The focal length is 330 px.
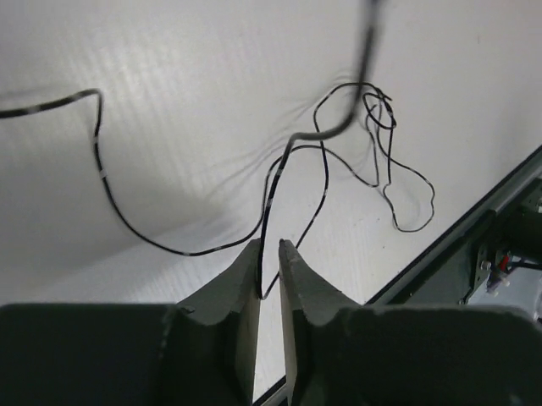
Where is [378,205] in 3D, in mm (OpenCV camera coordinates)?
(75, -2, 238)

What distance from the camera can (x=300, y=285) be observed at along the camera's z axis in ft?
0.30

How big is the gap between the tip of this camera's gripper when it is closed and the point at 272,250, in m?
0.04

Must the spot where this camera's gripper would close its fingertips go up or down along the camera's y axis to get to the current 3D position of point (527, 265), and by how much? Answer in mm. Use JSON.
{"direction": "down", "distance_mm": 55}

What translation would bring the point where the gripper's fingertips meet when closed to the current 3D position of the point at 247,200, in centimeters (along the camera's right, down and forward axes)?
(-1.1, -2.1, 1.5)

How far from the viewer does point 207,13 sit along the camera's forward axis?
5.01 inches

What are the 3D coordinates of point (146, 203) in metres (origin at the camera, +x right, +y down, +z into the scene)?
(-0.051, -0.002, 0.133)

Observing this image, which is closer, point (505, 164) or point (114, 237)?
point (114, 237)

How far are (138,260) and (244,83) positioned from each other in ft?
0.29

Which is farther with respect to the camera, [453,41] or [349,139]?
[453,41]

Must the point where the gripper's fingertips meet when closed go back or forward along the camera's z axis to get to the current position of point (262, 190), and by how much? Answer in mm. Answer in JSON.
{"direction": "forward", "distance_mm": 19}

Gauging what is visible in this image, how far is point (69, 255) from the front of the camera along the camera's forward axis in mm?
121

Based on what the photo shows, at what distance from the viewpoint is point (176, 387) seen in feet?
0.12

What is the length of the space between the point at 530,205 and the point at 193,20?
0.51 m

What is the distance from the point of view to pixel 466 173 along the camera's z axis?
1.043 ft

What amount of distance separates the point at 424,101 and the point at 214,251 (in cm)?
18.6

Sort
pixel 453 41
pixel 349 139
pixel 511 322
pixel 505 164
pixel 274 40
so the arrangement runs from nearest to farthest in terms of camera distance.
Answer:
1. pixel 511 322
2. pixel 274 40
3. pixel 349 139
4. pixel 453 41
5. pixel 505 164

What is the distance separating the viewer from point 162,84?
0.12 m

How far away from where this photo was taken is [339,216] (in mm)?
213

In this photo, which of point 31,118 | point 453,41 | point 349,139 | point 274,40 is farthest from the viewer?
point 453,41

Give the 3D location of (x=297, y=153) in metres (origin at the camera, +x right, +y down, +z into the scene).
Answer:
(0.013, -0.029, 0.176)

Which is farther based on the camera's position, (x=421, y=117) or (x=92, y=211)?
(x=421, y=117)

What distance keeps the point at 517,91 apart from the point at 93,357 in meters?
0.43

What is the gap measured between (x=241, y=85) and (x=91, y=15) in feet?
0.20

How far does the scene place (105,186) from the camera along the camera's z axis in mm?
122

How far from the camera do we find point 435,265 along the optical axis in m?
0.33
